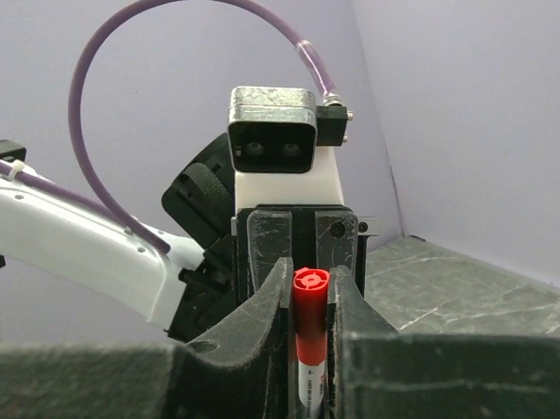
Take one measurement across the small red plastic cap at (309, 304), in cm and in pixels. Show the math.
Physical span ≈ 2.9 cm
Edges: (308, 364), (311, 269)
Apparent span = √((311 - 308)² + (364 - 269)²) = 95 px
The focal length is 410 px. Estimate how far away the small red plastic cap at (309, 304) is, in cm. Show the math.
Distance from the camera = focal length × physical span / apparent span = 410 × 2.9 / 95 = 12.5 cm
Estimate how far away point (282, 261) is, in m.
0.15
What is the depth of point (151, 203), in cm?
72.5
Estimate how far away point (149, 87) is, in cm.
68.6
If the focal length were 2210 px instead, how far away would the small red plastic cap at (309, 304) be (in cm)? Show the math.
Distance from the camera = focal length × physical span / apparent span = 2210 × 2.9 / 95 = 67.5 cm
